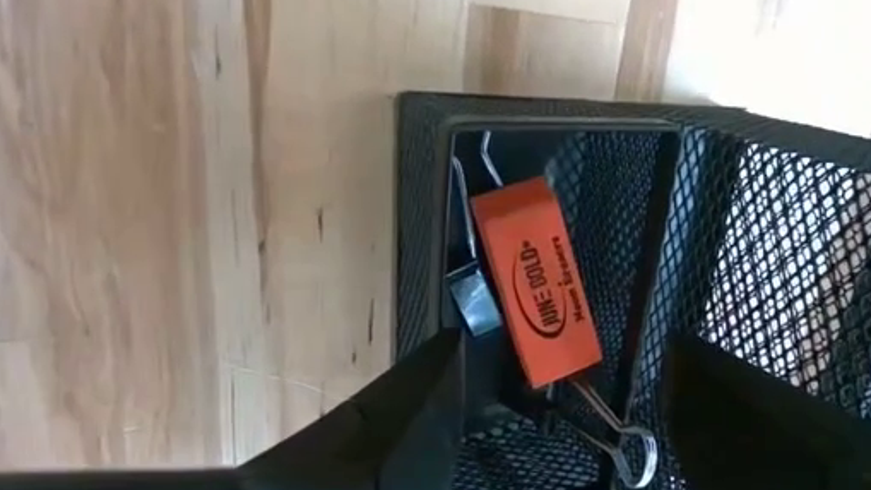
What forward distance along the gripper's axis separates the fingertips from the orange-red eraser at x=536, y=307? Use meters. 0.032 m.
